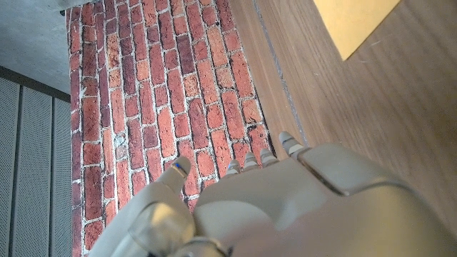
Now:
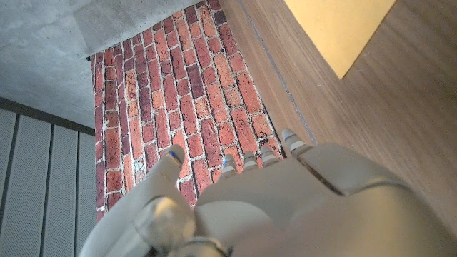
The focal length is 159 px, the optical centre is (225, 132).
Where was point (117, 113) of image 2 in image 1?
[96, 81]
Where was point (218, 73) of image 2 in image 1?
[211, 50]
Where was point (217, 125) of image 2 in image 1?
[206, 106]
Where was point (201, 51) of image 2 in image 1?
[194, 20]
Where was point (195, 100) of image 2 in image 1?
[184, 76]
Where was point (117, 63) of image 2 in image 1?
[97, 23]
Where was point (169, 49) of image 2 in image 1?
[157, 13]
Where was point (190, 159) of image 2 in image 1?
[175, 139]
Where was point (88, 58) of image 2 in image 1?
[62, 12]
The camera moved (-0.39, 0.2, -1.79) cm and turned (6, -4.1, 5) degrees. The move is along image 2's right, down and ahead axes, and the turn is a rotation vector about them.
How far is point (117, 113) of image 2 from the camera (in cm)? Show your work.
Same point in image 1: (96, 81)
Lens distortion: small
Corrected for the turn = (96, 81) rotated by (-6, 4.1, -5) degrees = (114, 111)
Shift in x = 114 − 117 = -3 px, too small to triangulate
Depth by eye ≈ 82.8 cm
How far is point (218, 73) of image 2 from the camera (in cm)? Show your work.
Same point in image 1: (211, 50)
Lens distortion: small, but non-square pixels can throw off triangulation
Depth by eye ≈ 73.0 cm
